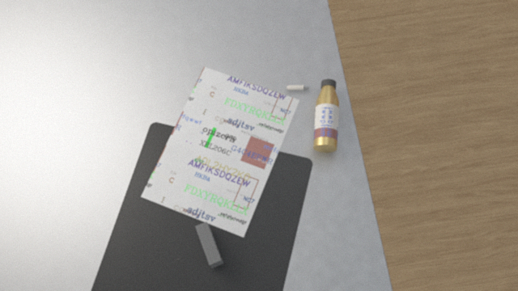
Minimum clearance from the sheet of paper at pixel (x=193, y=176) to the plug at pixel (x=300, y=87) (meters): 0.012
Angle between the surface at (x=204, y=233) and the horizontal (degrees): 0
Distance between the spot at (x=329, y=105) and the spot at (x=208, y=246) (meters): 0.348
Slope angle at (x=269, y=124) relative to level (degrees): 0
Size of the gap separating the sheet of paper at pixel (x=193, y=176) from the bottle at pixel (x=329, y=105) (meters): 0.038
